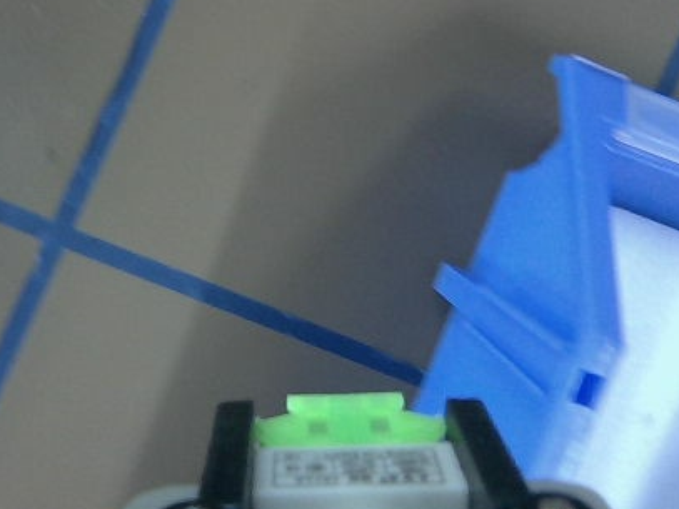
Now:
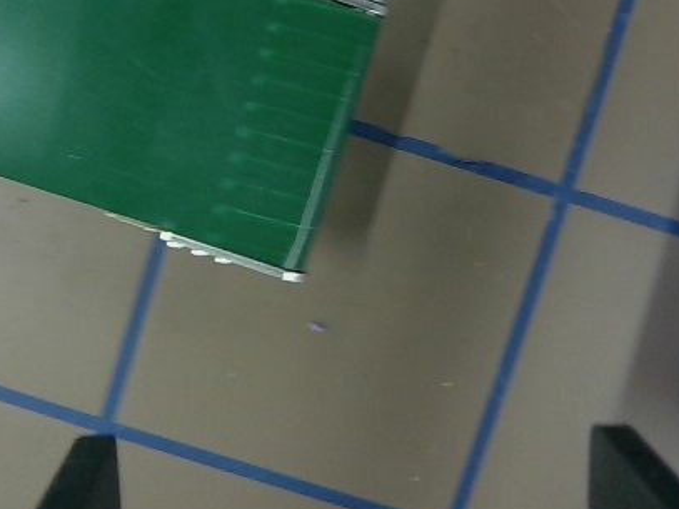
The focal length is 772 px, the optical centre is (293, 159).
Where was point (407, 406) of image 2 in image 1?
out of view
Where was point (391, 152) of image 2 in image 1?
out of view
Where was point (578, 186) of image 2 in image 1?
[79, 226]
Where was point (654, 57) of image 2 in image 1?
[201, 59]
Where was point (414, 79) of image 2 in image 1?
out of view
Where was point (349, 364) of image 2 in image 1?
out of view
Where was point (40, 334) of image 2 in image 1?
out of view
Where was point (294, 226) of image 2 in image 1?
out of view
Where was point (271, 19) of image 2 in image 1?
out of view
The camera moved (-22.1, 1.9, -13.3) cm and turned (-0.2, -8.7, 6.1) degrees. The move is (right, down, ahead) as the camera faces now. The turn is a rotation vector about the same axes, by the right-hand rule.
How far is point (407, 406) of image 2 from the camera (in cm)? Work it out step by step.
In image 1: out of view, so can't triangulate
Depth by eye ≈ 50.8 cm
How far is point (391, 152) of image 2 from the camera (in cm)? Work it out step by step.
In image 1: out of view, so can't triangulate
Depth by eye ≈ 49.5 cm
